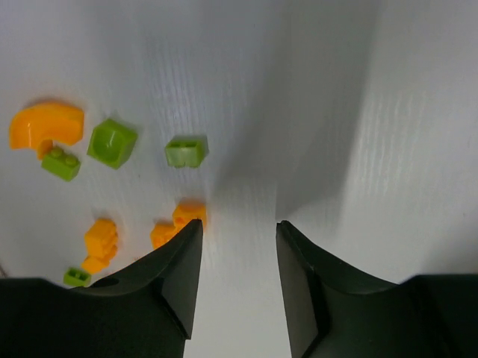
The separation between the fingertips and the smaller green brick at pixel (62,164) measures 97 millimeters.
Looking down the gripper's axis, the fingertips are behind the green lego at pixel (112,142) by 23 millimeters.
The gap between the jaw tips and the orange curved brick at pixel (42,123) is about 107 millimeters.
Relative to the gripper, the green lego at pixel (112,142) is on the left.
